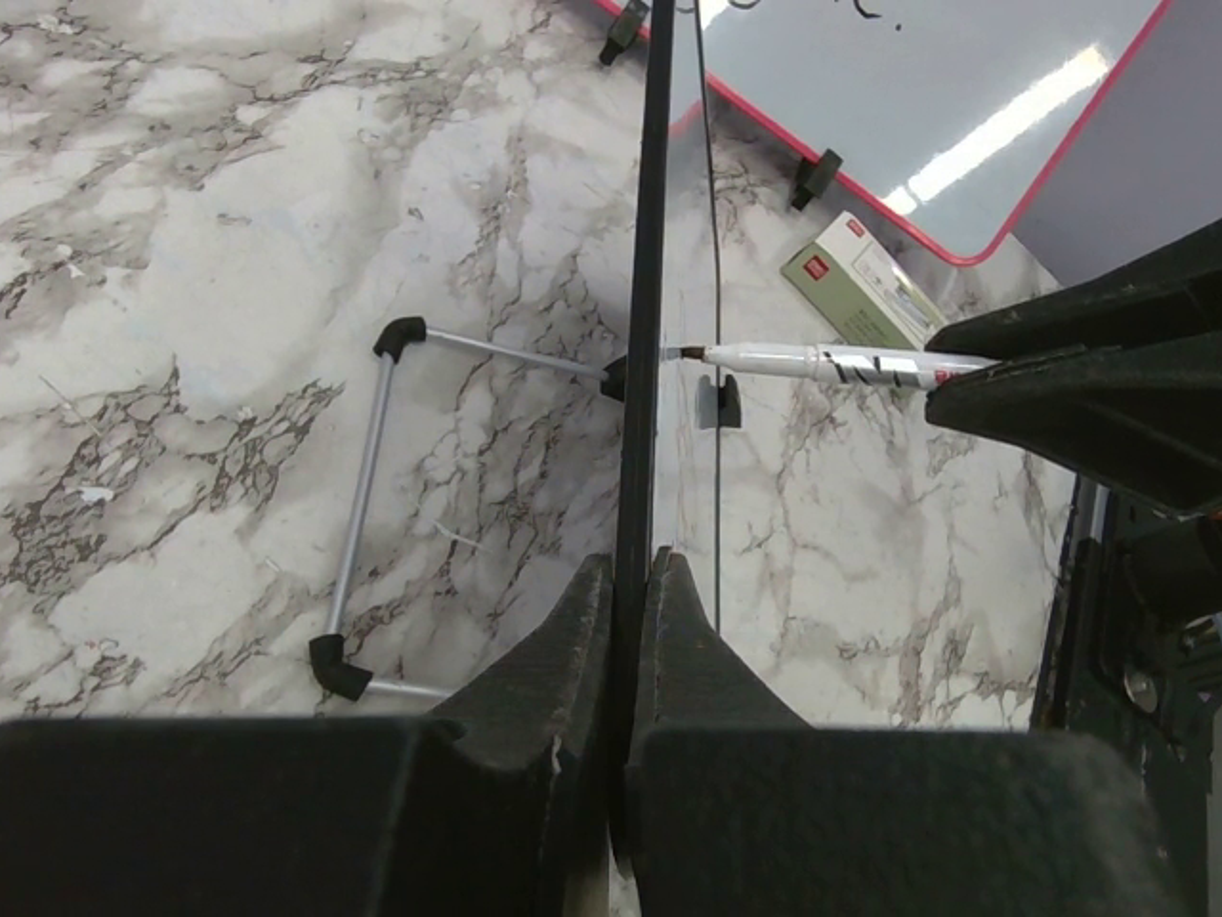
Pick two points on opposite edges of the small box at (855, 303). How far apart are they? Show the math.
Actual size ≈ 5.4 cm
Endpoints: (831, 327), (894, 266)
Size in the image = √((894 − 831)² + (327 − 266)²) = 88 px
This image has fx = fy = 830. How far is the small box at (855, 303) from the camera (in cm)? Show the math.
Distance = focal length × actual size / size in the image = 830 × 5.4 / 88 = 50.9 cm
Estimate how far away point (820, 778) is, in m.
0.034
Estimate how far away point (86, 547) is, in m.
0.257
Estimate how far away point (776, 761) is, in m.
0.034
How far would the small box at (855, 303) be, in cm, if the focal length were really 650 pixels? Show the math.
Distance = focal length × actual size / size in the image = 650 × 5.4 / 88 = 39.9 cm
